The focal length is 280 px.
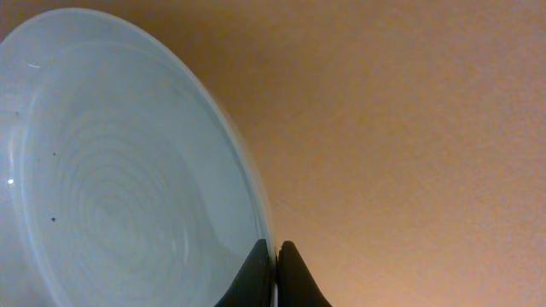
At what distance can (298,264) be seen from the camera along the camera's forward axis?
0.074 m

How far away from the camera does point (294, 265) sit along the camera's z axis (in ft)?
0.240

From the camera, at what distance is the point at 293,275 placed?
0.068m
